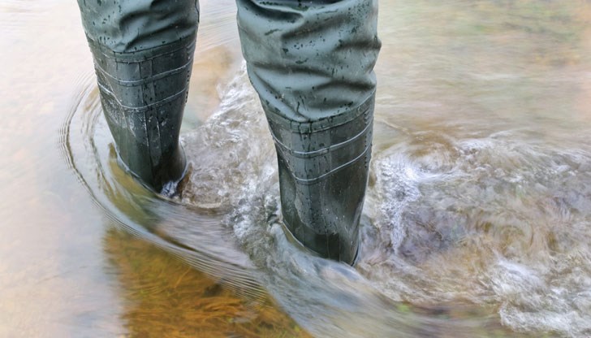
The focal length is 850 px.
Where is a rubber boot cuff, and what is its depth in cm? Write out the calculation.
Pixel: (325, 179)
Opposite edges: (325, 119), (325, 257)
Size in the image = 257 − 119 = 138 px
Physical size ≈ 24.0 cm
Depth = focal length × physical size ÷ size in the image = 850 × 24.0 ÷ 138 = 147.8 cm
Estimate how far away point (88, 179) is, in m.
1.862
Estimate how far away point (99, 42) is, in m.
1.626
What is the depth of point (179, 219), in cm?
174.8
